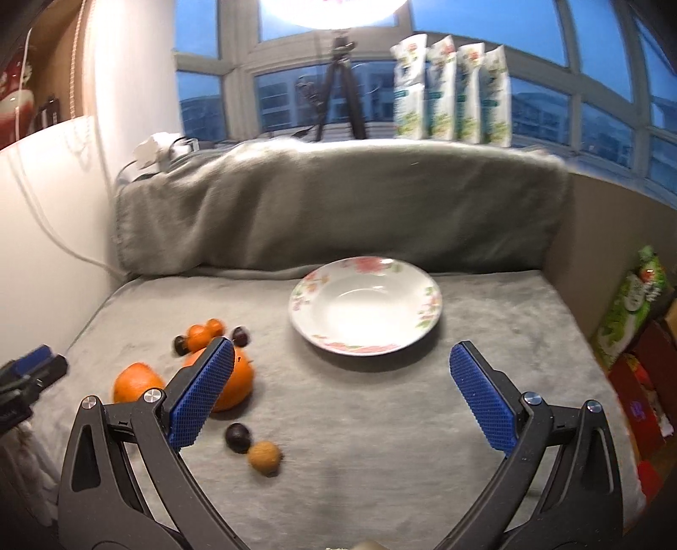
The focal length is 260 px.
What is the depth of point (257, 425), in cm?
20.4
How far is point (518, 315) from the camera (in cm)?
28.7
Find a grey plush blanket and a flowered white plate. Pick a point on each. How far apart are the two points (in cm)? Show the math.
Grey plush blanket: at (285, 205), depth: about 35.2 cm
Flowered white plate: at (365, 304), depth: about 33.8 cm
Difference in the image plane: about 17.3 cm
Depth difference = 35.2 - 33.8 = 1.4 cm
Straight-line distance = sqrt(difference in the image plane^2 + depth difference^2) = sqrt(17.3^2 + 1.4^2) = 17.4 cm
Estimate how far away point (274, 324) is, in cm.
32.4
